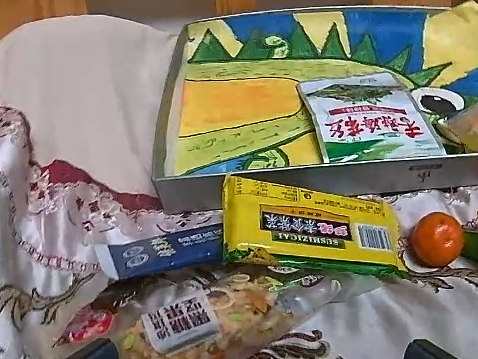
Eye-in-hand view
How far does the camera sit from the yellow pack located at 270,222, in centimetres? 23.4 centimetres
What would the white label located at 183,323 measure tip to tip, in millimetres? 33 millimetres
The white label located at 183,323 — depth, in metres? 0.195 metres
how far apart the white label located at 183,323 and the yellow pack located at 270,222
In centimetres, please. 7.2 centimetres
